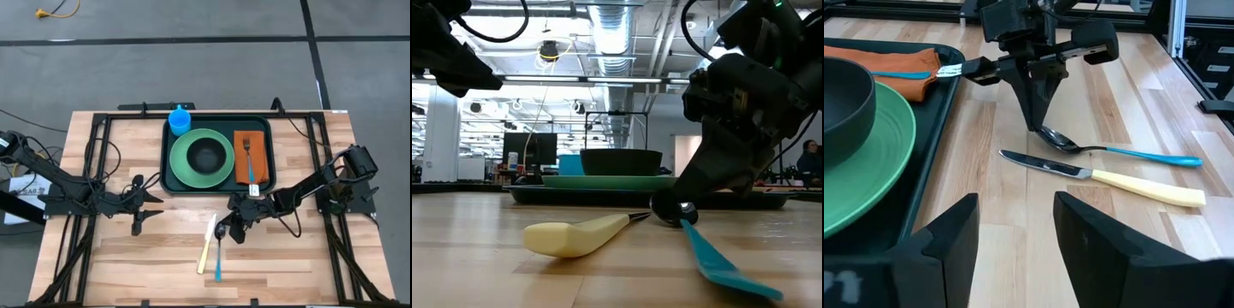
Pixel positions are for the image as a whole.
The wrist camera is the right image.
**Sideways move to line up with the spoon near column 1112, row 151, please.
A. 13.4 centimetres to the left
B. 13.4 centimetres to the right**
B. 13.4 centimetres to the right

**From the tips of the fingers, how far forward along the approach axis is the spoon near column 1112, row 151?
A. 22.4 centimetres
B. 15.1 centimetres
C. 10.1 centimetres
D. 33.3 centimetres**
A. 22.4 centimetres

